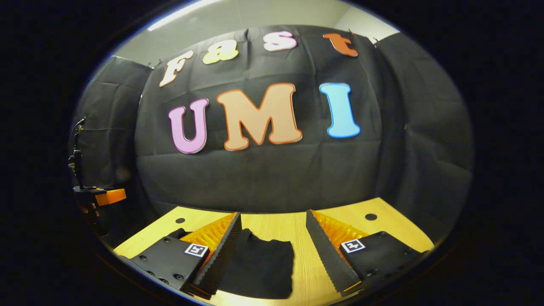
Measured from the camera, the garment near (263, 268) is 26.4 cm away.
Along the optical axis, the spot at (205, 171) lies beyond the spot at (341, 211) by 13.2 cm.
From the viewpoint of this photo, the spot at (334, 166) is 58.2 cm away.
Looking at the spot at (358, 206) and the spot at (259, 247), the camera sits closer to the spot at (259, 247).
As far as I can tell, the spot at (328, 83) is 51.0 cm from the camera.
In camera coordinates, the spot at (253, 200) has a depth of 65.1 cm.
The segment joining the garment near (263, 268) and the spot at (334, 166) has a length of 53.0 cm.
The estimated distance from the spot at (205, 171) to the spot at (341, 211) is 67.7 cm.
